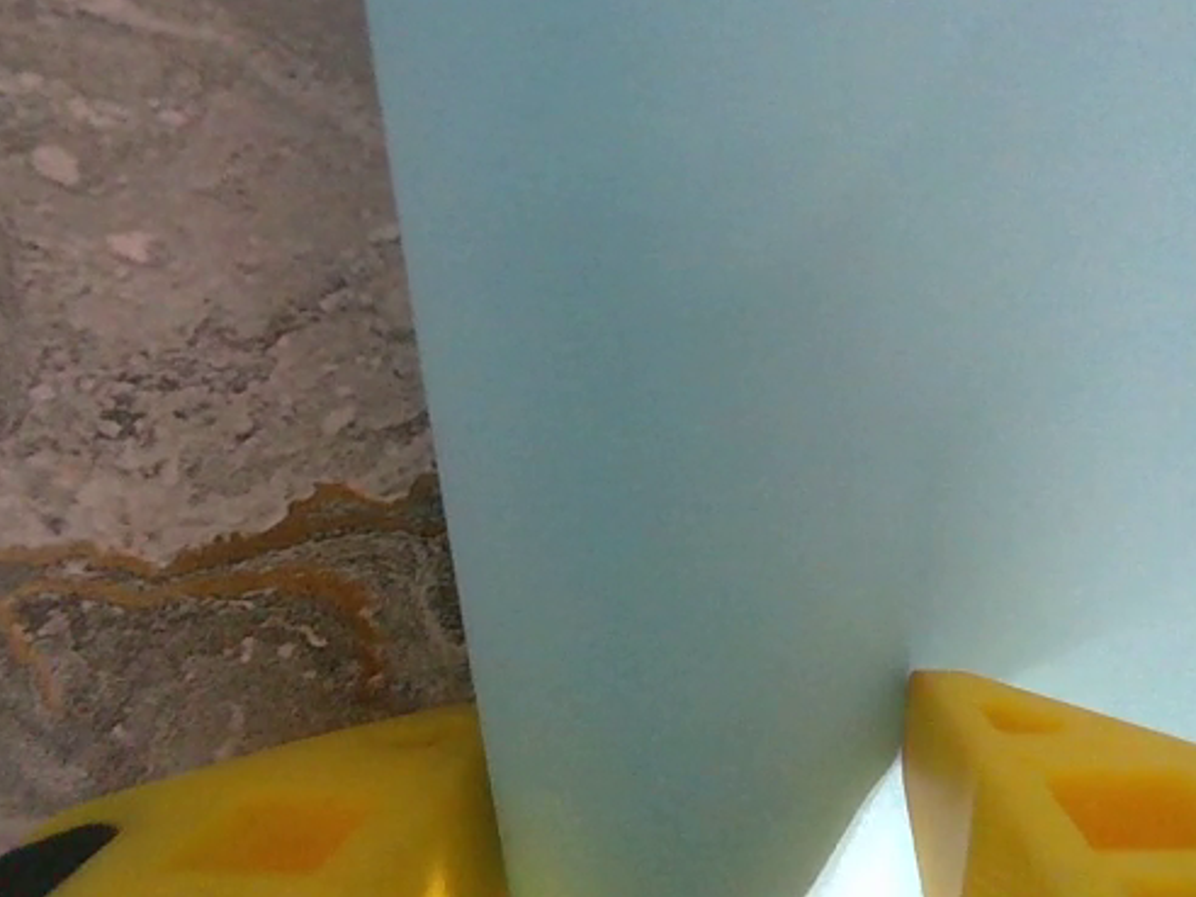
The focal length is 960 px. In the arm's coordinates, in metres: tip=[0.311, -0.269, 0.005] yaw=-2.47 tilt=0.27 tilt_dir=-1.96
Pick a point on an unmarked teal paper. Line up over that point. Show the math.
Unmarked teal paper: at (878, 154)
Where the gripper would land: (706, 727)
Gap right in the image ~ 0.012 m
Gap up in the image ~ 0.055 m
Image right, in the arm's axes = (cos(yaw), sin(yaw)) = (cos(-2.47), sin(-2.47)) = (-0.783, -0.622)
Image up, in the arm's axes = (-sin(yaw), cos(yaw)) = (0.622, -0.783)
Move = gap right * image right + gap up * image up = 0.012 * (-0.783, -0.622) + 0.055 * (0.622, -0.783) = (0.025, -0.051) m
Target = tip + move = (0.311, -0.269) + (0.025, -0.051) = (0.336, -0.320) m
Distance to move = sqrt(0.025**2 + (-0.051)**2) = 0.057 m
Already lined up (within 0.02 m)? 0.057 >= 0.02, so no
